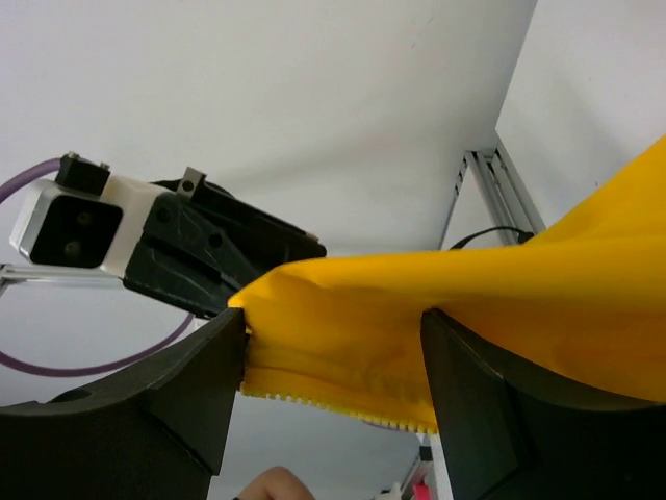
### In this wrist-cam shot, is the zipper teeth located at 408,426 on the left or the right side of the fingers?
right

